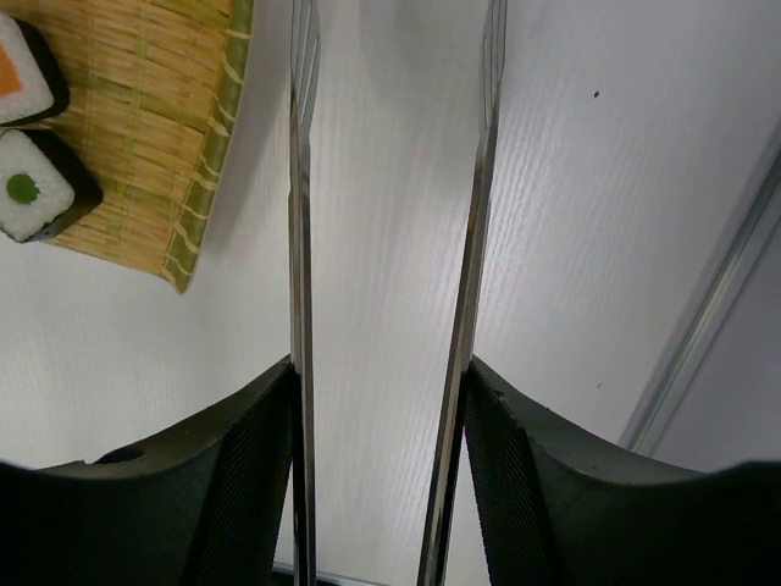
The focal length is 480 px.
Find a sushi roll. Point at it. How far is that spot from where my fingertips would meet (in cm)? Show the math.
Where the fingertips would meet: at (378, 362), depth ≈ 14.9 cm
Sushi roll: at (46, 188), depth ≈ 21.7 cm
Forward = object depth − fingertip depth = 21.7 − 14.9 = 6.8 cm
Right of the fingertips ≈ -15.4 cm
Down from the fingertips ≈ -7.0 cm
Total distance = √(forward² + right² + down²) = √(6.8² + (-15.4)² + (-7.0)²) = 18.2 cm
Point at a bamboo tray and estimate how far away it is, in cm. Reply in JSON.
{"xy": [153, 67], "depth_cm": 21.5}
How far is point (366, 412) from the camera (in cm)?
31.3
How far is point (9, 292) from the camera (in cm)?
29.9
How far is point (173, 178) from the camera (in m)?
0.23
